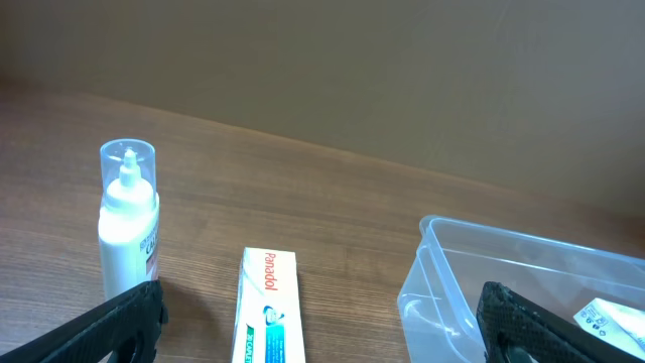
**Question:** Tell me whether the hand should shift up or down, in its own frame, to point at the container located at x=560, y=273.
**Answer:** down

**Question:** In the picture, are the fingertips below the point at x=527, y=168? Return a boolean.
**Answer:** true

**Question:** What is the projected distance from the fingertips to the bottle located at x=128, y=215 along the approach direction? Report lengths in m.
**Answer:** about 0.098 metres

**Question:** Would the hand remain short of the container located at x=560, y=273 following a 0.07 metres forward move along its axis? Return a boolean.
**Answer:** true

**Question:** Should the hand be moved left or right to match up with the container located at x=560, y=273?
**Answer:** right

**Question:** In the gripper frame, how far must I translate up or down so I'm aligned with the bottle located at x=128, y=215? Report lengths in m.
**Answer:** down by 0.033 metres

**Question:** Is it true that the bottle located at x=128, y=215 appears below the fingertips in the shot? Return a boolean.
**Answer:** false

